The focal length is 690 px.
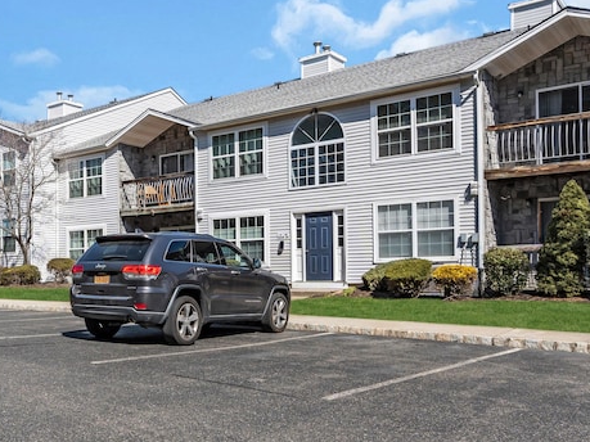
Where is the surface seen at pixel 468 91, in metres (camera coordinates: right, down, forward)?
(4.56, -3.39, 17.86)

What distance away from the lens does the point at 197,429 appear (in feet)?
17.6

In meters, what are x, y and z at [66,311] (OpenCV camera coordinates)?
(-5.57, 2.21, 17.26)

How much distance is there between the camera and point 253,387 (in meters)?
6.96

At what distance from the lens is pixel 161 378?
7450mm

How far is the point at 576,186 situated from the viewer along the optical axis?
610 inches

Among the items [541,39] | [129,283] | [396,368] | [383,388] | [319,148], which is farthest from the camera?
[319,148]

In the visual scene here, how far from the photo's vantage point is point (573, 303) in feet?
46.6

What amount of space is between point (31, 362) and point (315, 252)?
13.5 metres

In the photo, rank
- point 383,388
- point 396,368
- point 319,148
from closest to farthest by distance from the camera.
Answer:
point 383,388 → point 396,368 → point 319,148

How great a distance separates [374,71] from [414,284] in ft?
28.3

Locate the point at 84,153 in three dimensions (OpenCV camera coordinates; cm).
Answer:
(-872, -281, 2911)

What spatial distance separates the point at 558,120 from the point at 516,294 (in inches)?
175

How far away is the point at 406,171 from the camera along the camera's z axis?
19.1m

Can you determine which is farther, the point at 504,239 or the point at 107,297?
the point at 504,239

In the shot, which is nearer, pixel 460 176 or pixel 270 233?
pixel 460 176

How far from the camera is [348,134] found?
2051 centimetres

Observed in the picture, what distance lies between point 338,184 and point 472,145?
4453mm

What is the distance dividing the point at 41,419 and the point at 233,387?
1937 millimetres

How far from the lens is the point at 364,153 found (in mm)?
20097

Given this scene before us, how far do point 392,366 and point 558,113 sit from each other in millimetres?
12115

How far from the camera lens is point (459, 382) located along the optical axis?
24.0 ft

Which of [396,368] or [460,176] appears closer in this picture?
[396,368]
